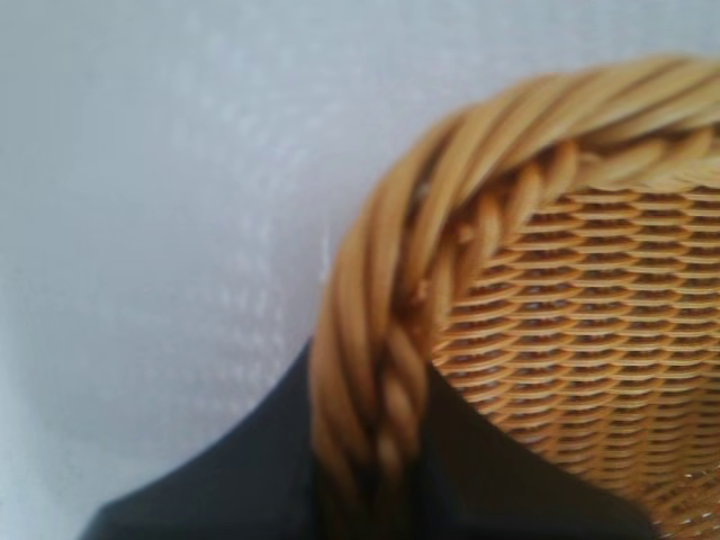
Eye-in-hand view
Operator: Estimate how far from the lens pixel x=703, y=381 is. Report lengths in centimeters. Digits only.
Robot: 20.2
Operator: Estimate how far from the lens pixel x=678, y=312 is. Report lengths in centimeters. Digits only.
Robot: 18.6
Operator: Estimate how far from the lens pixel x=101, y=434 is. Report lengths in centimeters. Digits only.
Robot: 16.1
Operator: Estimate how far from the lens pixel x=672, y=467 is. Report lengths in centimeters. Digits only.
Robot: 20.4
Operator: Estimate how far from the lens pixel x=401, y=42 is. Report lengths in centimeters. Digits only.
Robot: 15.3
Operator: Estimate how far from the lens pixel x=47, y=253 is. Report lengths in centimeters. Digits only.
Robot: 14.3
